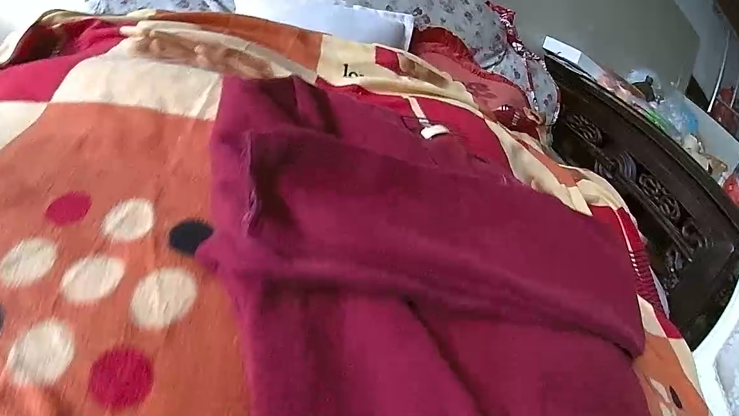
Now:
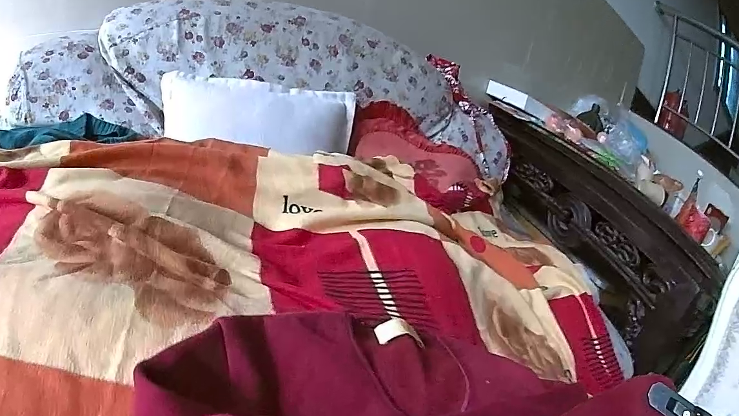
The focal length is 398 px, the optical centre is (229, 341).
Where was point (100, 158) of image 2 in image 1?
[184, 19]
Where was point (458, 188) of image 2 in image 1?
[506, 108]
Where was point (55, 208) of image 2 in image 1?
[147, 35]
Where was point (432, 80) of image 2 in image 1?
[487, 18]
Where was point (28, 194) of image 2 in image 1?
[122, 29]
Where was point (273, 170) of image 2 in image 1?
[335, 47]
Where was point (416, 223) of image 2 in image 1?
[461, 102]
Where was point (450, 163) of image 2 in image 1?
[501, 90]
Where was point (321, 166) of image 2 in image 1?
[378, 48]
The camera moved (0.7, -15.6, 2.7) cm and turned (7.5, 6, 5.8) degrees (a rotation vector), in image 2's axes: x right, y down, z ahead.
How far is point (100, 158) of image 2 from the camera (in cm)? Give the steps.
Same point in image 1: (184, 19)
Lens distortion: too large to triangulate
Estimated depth ≈ 43.2 cm
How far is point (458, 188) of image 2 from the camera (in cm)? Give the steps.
Same point in image 1: (506, 108)
Lens distortion: too large to triangulate
Estimated depth ≈ 70.6 cm
